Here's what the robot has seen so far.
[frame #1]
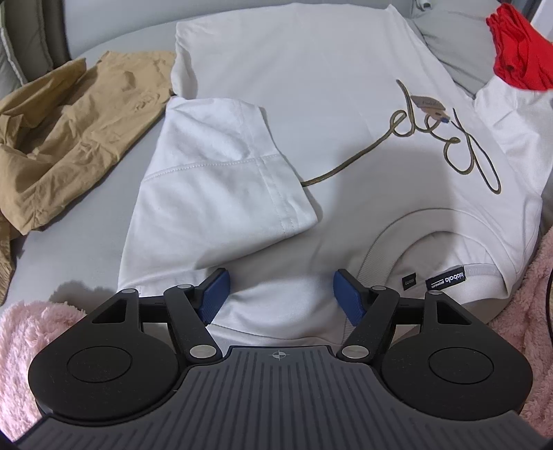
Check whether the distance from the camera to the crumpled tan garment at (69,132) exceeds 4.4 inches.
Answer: Yes
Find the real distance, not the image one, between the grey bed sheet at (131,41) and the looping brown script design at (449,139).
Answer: 23.6 inches
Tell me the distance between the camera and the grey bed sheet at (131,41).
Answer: 15.1 inches
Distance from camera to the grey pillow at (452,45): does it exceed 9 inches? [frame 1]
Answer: Yes
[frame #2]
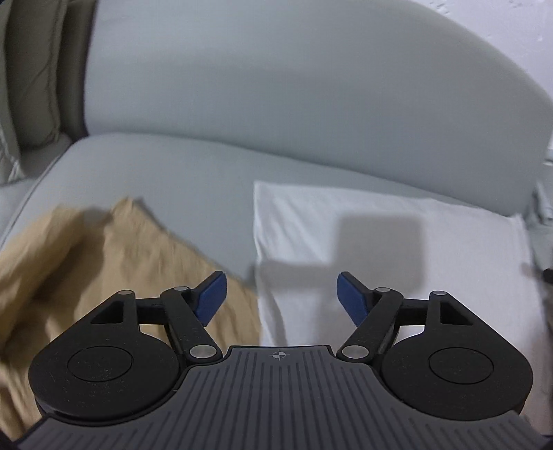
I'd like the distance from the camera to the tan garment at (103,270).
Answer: 7.9 inches
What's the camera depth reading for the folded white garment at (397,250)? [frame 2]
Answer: 11.2 inches
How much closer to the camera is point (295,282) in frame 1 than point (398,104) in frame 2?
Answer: 5.6 inches
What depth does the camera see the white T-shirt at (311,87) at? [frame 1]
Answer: 10.7 inches
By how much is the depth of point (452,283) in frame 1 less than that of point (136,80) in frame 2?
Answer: 6.3 inches
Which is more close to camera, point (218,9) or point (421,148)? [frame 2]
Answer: Point (218,9)
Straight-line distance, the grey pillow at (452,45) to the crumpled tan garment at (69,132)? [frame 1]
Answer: 25.5 inches
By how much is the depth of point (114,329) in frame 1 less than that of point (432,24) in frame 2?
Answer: 6.8 inches
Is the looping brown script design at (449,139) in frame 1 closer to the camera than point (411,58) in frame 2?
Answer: Yes
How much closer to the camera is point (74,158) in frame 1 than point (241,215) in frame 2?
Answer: 3.8 inches
